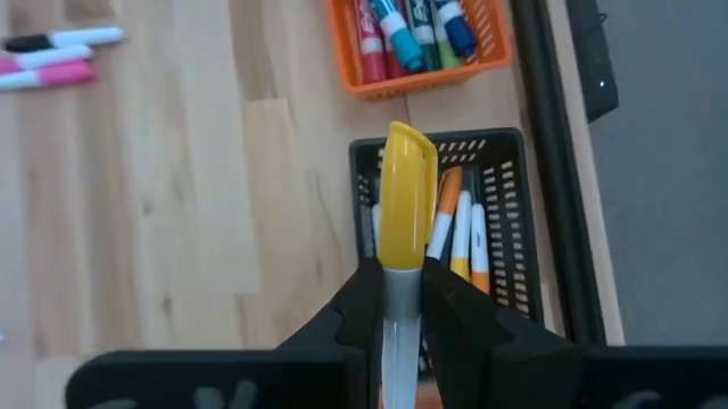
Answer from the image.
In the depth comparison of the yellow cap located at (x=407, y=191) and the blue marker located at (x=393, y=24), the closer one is the yellow cap.
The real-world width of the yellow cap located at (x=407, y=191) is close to 1.5 cm.
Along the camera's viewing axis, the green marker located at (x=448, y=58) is 27.5 cm out.
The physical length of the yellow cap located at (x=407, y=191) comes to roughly 3.8 cm.
